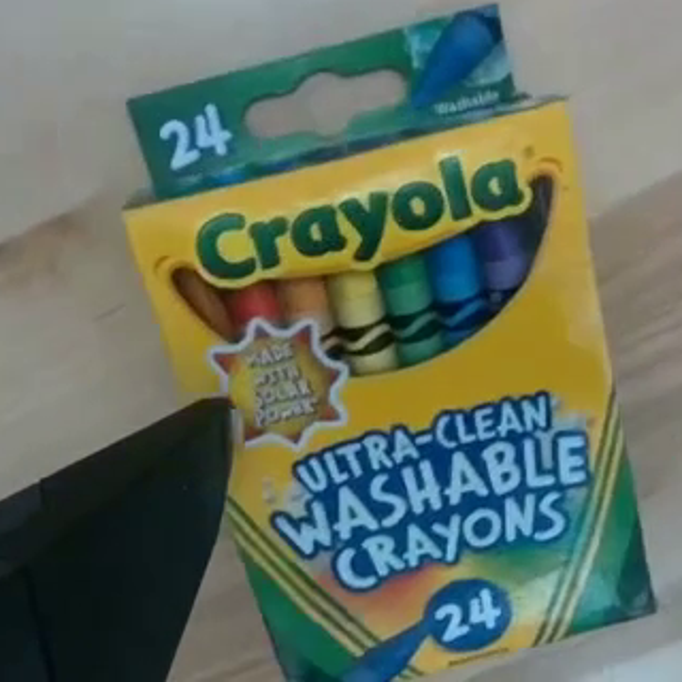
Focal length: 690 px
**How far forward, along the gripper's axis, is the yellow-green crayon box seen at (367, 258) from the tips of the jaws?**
~0.7 cm

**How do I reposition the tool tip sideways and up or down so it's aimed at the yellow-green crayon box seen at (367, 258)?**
Left 1.6 cm; up 2.5 cm

